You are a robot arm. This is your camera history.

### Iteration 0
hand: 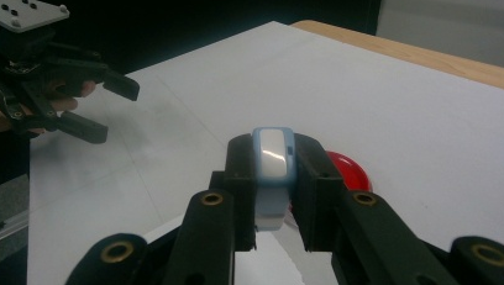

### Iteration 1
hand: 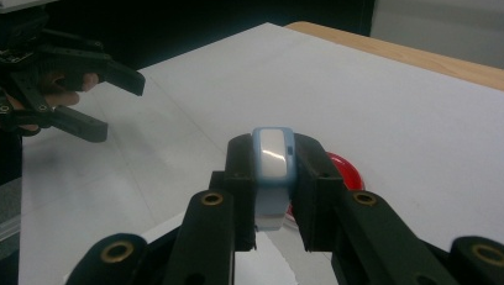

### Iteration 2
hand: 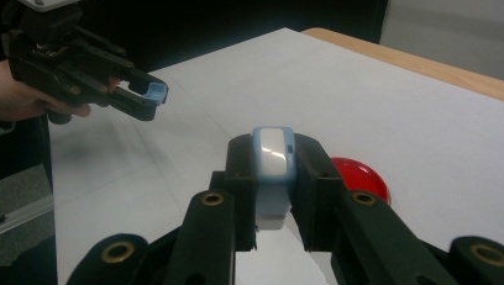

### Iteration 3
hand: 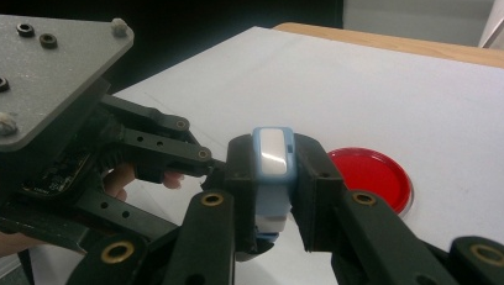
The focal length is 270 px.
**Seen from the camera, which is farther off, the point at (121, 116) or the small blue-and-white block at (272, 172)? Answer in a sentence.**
That's the point at (121, 116).

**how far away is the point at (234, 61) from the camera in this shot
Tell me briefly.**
46.8 cm from the camera.

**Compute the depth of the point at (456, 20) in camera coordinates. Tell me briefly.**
Approximately 133.1 cm.

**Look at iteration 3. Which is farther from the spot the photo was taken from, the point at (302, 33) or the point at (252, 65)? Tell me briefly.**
The point at (302, 33), I'd say.

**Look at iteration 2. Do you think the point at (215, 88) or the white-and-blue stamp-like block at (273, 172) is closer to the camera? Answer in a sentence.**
That's the white-and-blue stamp-like block at (273, 172).

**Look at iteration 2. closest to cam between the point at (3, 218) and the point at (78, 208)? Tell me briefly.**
Closer: the point at (78, 208)

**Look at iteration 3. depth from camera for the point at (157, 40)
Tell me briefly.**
56.3 cm.

